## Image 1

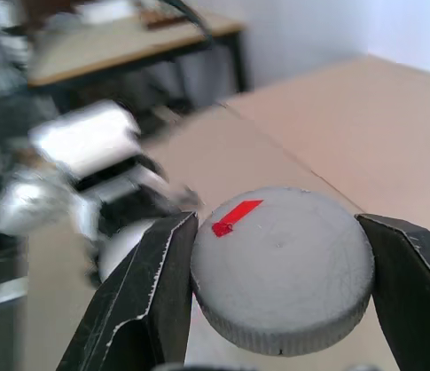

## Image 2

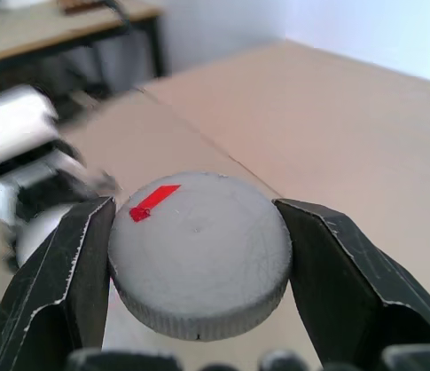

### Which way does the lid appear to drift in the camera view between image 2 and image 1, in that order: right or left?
right

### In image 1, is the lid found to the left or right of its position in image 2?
right

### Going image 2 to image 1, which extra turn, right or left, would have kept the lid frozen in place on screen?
right

